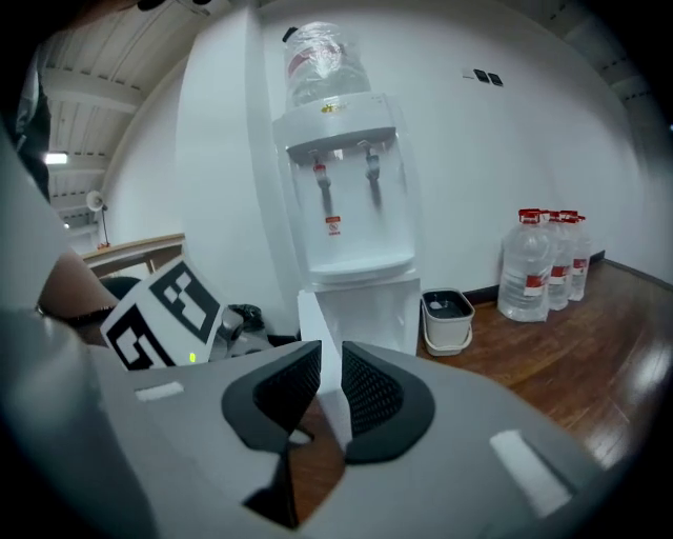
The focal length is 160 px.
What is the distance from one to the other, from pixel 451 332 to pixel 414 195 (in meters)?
0.469

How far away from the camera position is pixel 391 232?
34.7cm

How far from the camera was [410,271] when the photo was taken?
335mm

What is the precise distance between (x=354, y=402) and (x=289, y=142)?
1.396 ft

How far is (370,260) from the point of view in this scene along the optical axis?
14.04 inches

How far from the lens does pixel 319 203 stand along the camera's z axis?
13.70 inches

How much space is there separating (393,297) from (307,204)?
339 mm

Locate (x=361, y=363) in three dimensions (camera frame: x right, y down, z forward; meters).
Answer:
(0.014, 0.055, 0.081)

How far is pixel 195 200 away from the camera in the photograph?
1.823ft

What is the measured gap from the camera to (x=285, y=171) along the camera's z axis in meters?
0.310

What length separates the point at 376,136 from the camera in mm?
277

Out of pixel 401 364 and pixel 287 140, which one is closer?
pixel 401 364

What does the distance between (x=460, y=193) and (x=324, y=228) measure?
0.691m

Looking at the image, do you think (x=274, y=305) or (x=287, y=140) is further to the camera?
(x=274, y=305)

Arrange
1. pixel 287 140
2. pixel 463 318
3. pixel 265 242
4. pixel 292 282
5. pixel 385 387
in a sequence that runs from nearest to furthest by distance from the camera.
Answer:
pixel 385 387
pixel 287 140
pixel 463 318
pixel 265 242
pixel 292 282

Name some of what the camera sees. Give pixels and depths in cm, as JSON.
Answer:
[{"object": "red tap sticker", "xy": [333, 226], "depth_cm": 36.0}]

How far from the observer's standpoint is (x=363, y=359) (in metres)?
0.079

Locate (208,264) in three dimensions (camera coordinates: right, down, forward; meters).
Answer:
(-0.601, -0.008, 0.629)
